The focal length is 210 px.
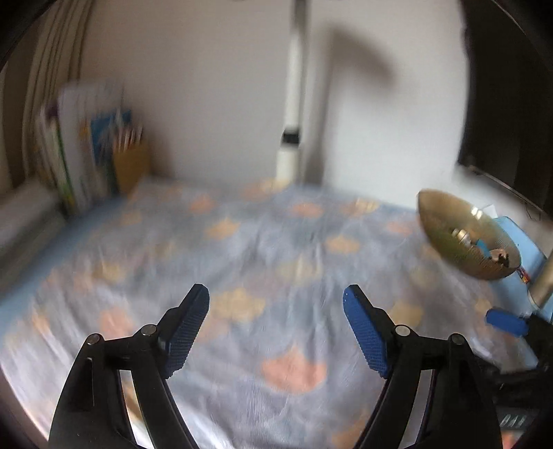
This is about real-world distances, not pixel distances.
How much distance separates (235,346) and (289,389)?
61mm

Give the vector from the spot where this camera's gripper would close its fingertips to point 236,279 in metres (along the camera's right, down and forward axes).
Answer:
(-0.042, 0.021, 0.104)

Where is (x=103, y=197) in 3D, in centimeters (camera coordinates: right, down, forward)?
(-42.2, -8.2, 39.7)

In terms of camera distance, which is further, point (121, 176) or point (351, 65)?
point (121, 176)

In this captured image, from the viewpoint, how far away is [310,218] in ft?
1.092

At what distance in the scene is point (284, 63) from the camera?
0.325 m

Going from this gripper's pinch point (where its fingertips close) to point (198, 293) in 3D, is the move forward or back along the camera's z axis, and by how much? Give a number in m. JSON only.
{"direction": "back", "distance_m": 0.034}

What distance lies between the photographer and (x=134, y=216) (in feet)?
1.100

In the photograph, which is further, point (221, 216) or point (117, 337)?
point (221, 216)

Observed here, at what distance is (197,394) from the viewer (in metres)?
0.121

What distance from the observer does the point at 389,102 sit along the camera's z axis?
12.93 inches

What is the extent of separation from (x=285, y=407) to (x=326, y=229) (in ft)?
0.852

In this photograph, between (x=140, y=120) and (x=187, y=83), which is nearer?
(x=187, y=83)

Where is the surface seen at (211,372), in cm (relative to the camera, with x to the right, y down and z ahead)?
(-5.1, 11.6, 14.0)

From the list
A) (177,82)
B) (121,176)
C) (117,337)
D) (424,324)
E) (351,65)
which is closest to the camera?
(117,337)

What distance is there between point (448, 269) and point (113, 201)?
26.83 inches

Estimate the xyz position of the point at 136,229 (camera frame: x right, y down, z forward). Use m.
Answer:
(-0.231, -0.003, 0.304)

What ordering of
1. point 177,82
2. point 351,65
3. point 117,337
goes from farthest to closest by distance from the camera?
point 177,82, point 351,65, point 117,337

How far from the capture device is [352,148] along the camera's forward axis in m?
0.399

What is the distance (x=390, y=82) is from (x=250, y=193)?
1.220 feet

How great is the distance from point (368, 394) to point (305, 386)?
56 millimetres

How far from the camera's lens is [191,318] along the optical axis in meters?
0.084

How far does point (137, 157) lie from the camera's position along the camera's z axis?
0.404 metres

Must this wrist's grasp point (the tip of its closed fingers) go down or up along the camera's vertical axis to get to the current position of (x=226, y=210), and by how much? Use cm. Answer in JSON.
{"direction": "up", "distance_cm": 6.9}

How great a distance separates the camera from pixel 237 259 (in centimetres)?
26.1

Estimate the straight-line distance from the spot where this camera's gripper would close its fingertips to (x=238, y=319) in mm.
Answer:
85

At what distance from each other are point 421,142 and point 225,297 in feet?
1.588
